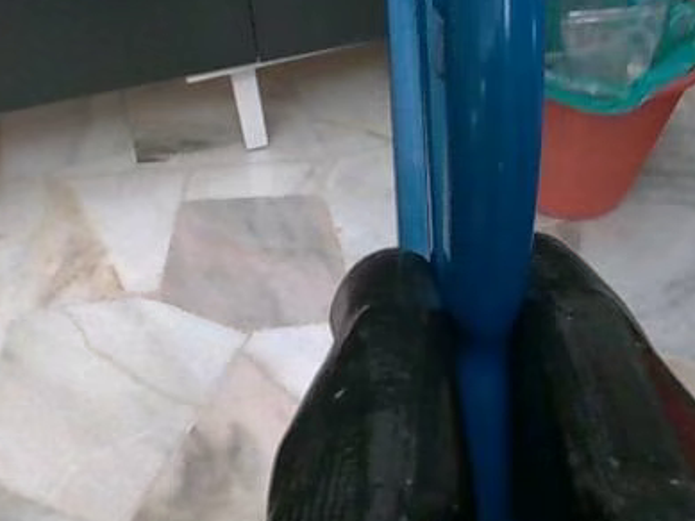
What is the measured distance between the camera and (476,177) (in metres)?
0.067

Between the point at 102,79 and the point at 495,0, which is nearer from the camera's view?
the point at 495,0

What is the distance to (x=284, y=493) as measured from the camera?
6.0cm

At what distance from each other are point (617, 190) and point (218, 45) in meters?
0.603

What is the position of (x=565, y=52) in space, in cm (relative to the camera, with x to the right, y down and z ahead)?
(27.9, -26.6, 93.2)

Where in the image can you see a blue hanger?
[490, 79]

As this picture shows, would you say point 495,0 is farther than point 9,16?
No

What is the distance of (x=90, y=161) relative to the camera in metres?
1.243

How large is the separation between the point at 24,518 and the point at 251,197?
57.2 centimetres

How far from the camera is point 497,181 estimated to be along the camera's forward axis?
67 mm

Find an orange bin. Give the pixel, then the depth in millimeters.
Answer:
(610, 97), 876 millimeters

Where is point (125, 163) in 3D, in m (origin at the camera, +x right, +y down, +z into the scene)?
(-0.378, -0.166, 1.233)

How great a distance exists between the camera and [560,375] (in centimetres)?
6.5

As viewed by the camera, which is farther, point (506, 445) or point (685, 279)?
point (685, 279)

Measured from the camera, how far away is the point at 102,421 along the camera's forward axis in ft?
3.000

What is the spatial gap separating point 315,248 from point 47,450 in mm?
464

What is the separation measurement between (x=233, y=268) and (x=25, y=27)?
417 millimetres

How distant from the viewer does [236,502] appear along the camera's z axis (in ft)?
2.766

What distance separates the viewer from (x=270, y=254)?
1.092m
